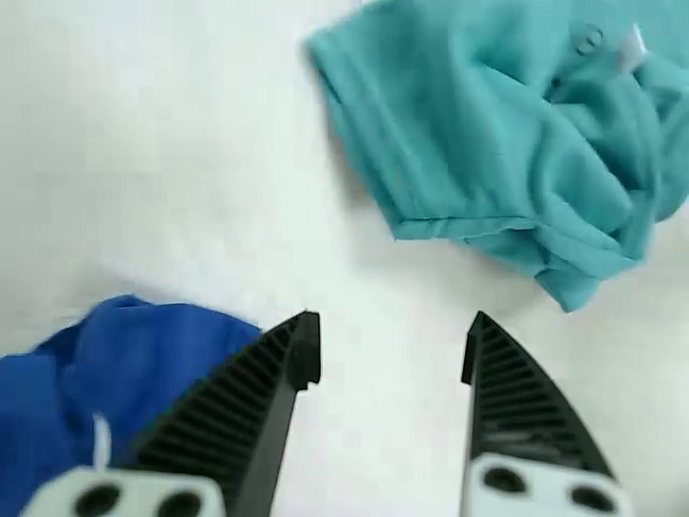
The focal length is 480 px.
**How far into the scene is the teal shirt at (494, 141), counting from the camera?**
About 8.5 inches.

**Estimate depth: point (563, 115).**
8.9 inches or so.

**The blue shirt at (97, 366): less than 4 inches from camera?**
no

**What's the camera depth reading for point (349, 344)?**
Estimated at 10.1 inches.

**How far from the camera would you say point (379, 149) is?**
Roughly 9.3 inches from the viewpoint.

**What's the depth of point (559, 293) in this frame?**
About 9.5 inches.

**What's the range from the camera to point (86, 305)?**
The depth is 10.3 inches.

